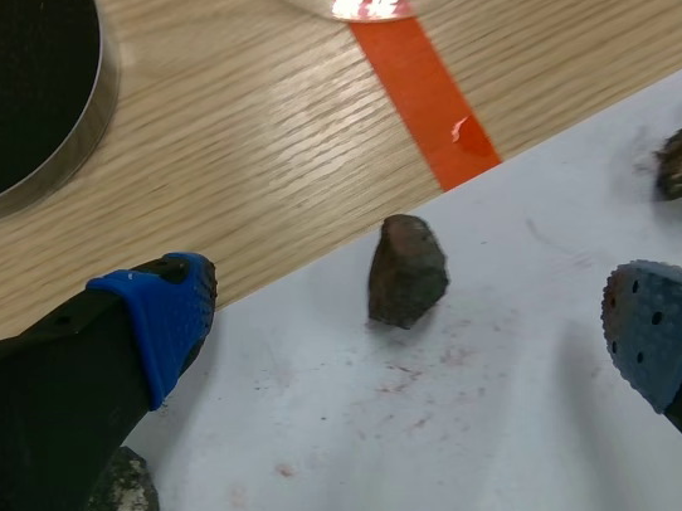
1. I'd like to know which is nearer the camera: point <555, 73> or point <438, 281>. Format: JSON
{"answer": "point <438, 281>"}
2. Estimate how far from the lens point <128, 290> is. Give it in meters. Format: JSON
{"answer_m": 0.086}
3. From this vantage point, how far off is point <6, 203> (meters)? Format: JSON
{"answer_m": 0.127}
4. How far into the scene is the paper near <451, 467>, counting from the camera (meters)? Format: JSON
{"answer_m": 0.125}
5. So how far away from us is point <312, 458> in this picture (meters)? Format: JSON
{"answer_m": 0.123}
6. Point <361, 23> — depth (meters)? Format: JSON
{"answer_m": 0.146}
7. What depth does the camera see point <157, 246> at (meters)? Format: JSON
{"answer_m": 0.131}
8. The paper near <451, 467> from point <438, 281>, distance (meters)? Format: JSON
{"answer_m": 0.050}
